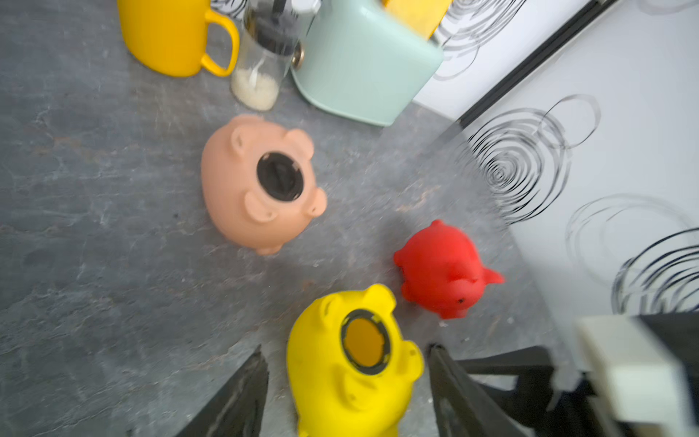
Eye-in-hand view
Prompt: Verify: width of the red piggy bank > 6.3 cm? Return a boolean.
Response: true

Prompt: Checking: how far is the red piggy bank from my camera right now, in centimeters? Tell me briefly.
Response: Depth: 29.8 cm.

